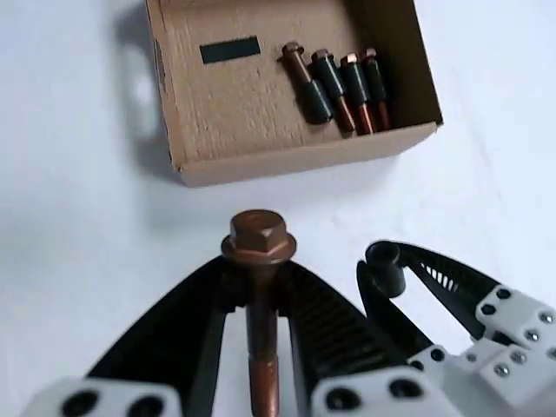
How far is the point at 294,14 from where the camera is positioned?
1.152 feet

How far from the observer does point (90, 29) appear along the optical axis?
33.5 cm

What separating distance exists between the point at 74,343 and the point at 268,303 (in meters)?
0.234

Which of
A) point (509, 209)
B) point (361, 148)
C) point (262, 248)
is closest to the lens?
point (262, 248)

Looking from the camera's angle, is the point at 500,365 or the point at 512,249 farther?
the point at 512,249

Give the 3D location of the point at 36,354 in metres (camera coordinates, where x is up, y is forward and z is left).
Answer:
(-0.108, 0.289, 0.178)

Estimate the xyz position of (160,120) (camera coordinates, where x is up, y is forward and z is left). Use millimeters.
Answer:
(73, 327, 98)

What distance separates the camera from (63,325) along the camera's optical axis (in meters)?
0.294

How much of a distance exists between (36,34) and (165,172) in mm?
163

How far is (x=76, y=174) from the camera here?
12.35 inches

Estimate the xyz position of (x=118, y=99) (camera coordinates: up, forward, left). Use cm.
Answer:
(9.0, 32.7, 13.3)

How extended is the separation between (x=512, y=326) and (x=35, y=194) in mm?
327

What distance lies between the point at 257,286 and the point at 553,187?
337 millimetres

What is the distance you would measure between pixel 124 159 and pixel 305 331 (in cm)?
26.8

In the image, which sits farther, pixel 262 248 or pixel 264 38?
pixel 264 38

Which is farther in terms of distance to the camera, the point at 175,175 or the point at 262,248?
the point at 175,175

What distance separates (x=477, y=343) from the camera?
0.508 ft

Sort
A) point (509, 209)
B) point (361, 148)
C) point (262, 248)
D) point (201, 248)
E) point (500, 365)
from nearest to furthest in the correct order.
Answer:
1. point (262, 248)
2. point (500, 365)
3. point (361, 148)
4. point (201, 248)
5. point (509, 209)

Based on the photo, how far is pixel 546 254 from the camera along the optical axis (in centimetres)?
33.4

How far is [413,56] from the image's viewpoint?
0.988 ft

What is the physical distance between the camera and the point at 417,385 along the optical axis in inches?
2.99

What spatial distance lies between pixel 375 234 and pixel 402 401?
0.854ft

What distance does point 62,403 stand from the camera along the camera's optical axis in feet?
0.226
